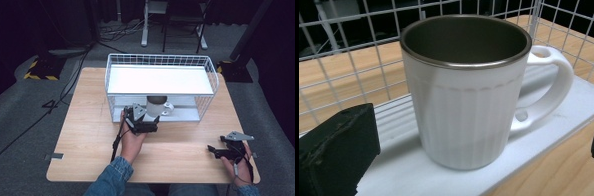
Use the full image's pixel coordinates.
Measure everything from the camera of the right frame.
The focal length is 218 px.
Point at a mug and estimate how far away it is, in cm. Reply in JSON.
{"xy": [468, 90], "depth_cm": 12.4}
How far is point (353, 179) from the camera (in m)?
0.073
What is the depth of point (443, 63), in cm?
11.4
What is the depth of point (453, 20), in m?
0.170
